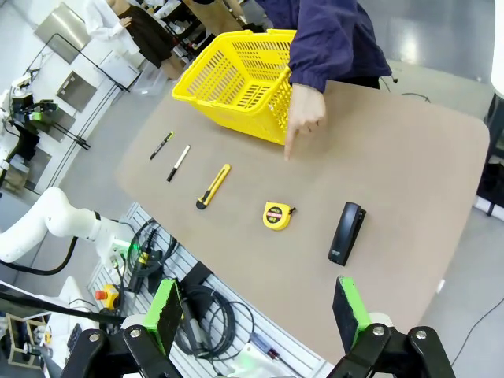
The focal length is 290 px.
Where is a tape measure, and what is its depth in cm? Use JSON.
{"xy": [276, 218], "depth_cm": 61.9}
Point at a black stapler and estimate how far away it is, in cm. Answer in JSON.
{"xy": [352, 216], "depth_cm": 50.2}
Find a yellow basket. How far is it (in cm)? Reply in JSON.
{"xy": [235, 83], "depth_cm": 86.1}
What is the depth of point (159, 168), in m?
0.952
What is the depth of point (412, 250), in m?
0.467
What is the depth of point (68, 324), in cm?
102.1
